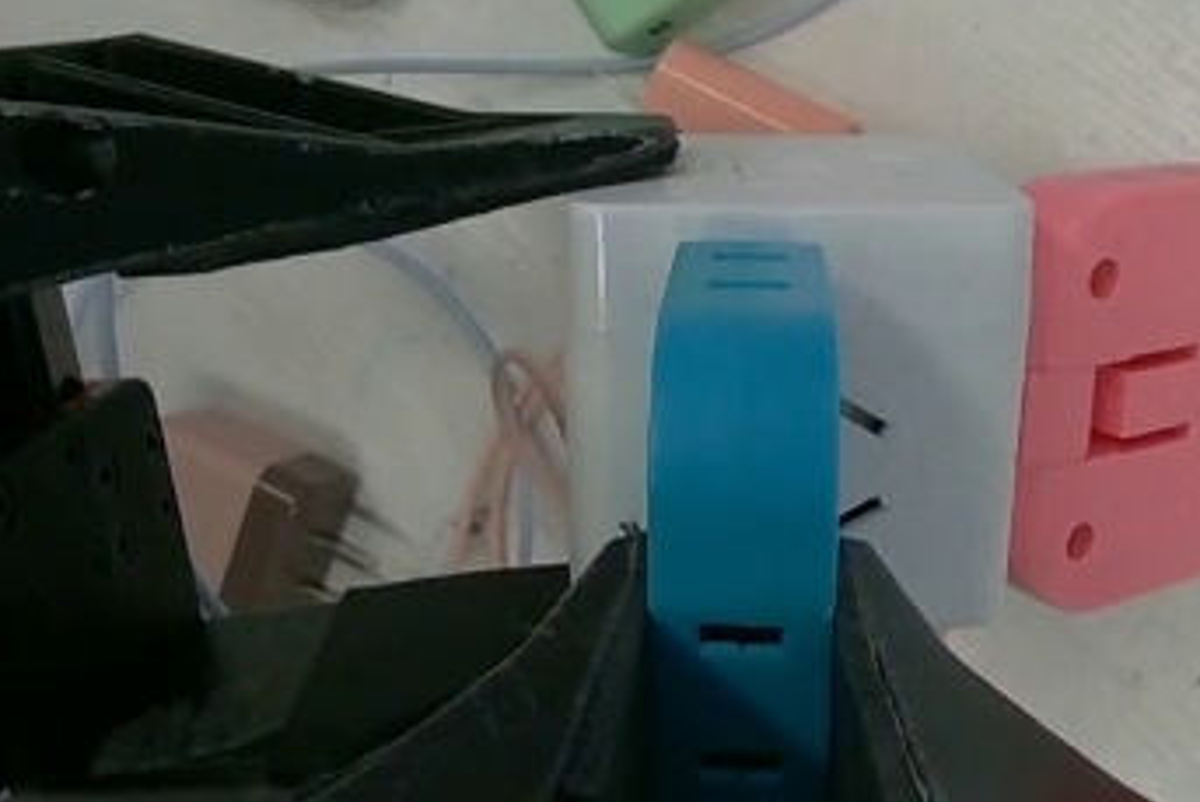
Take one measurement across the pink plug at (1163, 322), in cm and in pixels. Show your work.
Actual size ~ 6.6 cm
Endpoints: (1148, 591), (1172, 168)
Size in pixels = sqrt((1172 - 1148)**2 + (591 - 168)**2) = 424 px
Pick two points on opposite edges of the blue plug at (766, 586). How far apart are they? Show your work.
Actual size ~ 1.6 cm
Endpoints: (648, 586), (834, 586)
Size in pixels = 834 - 648 = 186 px
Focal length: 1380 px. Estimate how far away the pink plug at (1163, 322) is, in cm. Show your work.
Depth = focal length * actual size / size in pixels = 1380 * 6.6 / 424 = 21.5 cm
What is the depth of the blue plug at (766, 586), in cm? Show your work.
Depth = focal length * actual size / size in pixels = 1380 * 1.6 / 186 = 11.9 cm
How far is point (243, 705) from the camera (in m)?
0.182
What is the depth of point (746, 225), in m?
0.165
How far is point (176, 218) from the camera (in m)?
0.140
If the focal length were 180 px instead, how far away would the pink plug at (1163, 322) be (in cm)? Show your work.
Depth = focal length * actual size / size in pixels = 180 * 6.6 / 424 = 2.8 cm
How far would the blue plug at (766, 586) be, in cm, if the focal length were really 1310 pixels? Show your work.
Depth = focal length * actual size / size in pixels = 1310 * 1.6 / 186 = 11.3 cm
